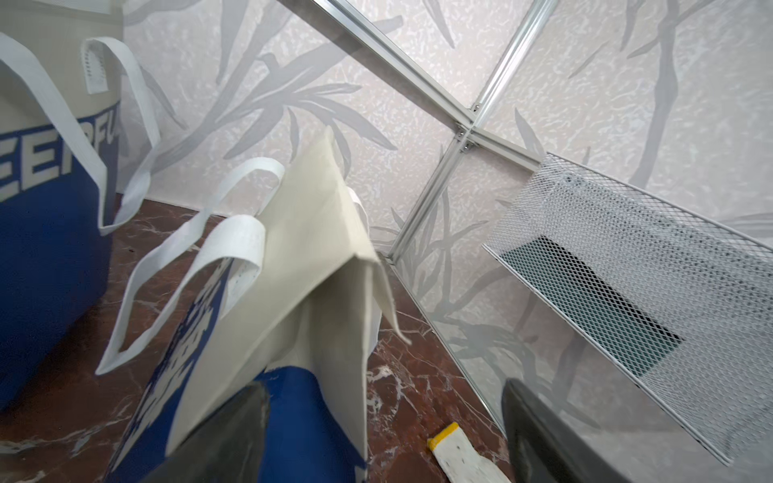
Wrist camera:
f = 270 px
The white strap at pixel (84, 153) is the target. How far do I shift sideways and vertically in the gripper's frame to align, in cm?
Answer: left: 17.8 cm, up: 5.9 cm
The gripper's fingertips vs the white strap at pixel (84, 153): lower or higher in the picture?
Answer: lower
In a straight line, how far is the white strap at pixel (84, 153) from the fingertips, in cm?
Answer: 21.4 cm
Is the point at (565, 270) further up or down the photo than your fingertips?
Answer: up
